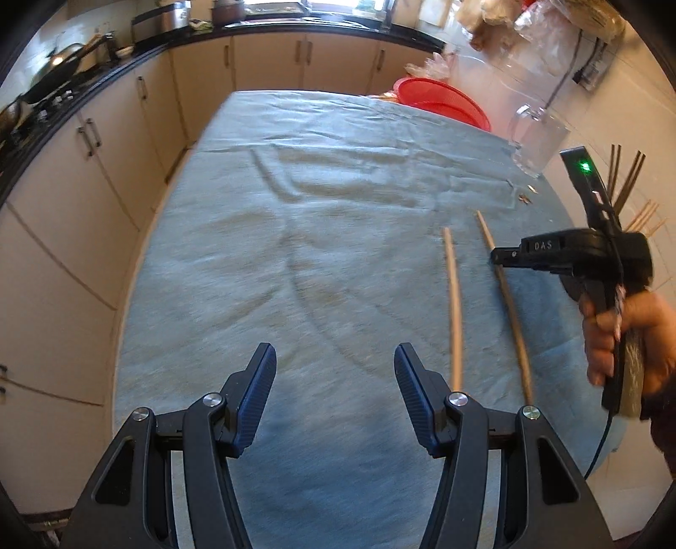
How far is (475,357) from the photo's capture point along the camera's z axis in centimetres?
20.3

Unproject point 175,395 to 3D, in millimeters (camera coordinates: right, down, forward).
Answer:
(-118, 84, 152)

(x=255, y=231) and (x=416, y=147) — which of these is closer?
(x=255, y=231)

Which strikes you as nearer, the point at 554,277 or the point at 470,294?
the point at 470,294

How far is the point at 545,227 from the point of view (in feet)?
1.077

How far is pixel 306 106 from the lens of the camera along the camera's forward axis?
1.211 ft

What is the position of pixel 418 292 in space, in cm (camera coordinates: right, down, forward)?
(7.4, 1.0, 22.6)

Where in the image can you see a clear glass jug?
[537,144]

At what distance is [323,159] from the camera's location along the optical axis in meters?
0.296

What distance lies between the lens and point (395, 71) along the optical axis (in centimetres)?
102.2

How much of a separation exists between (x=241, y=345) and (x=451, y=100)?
3.371 feet

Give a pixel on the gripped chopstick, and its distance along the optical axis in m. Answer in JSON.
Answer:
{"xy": [507, 304], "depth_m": 0.237}

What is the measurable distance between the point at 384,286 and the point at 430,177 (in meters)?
0.193

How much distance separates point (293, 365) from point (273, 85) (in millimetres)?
1463

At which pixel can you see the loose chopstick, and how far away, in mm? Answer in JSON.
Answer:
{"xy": [453, 296], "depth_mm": 226}

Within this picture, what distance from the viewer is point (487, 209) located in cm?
30.9

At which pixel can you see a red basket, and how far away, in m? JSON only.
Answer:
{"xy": [440, 101], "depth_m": 0.747}

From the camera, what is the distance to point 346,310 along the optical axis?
208mm

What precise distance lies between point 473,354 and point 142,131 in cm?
138.4

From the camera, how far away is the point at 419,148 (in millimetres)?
350

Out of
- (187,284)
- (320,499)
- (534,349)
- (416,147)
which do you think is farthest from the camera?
(416,147)

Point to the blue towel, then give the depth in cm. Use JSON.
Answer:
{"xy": [296, 211], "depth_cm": 24.9}
